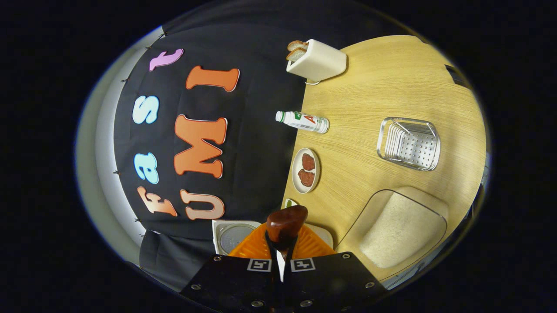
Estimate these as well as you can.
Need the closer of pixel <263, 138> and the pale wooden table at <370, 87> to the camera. the pale wooden table at <370, 87>
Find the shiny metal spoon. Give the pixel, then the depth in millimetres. not visible
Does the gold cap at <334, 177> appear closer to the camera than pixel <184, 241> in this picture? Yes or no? no gold cap visible
